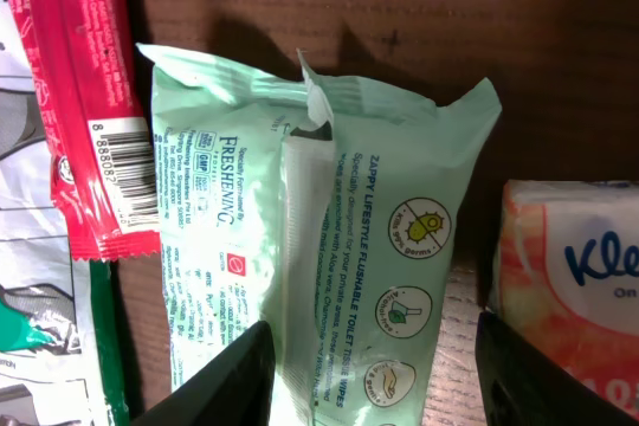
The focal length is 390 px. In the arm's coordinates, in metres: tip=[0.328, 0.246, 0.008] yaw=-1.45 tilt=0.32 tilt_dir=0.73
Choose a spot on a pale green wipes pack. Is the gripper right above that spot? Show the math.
Pale green wipes pack: at (355, 333)
Going straight down, the gripper lands at: (365, 352)
Error right in the image ≈ -0.001 m
Error up in the image ≈ 0.011 m
Image right, in the arm's axes = (cos(yaw), sin(yaw)) = (cos(-1.45), sin(-1.45)) = (0.121, -0.993)
Image up, in the arm's axes = (-sin(yaw), cos(yaw)) = (0.993, 0.121)
Move = error right · image right + error up · image up = -0.001 · (0.121, -0.993) + 0.011 · (0.993, 0.121) = (0.011, 0.002) m
New position = tip + move = (0.328, 0.246) + (0.011, 0.002) = (0.339, 0.248) m
Length of the move = √(0.011² + 0.002²) = 0.011 m
Lined up (within 0.02 m)? 0.011 < 0.02, so yes
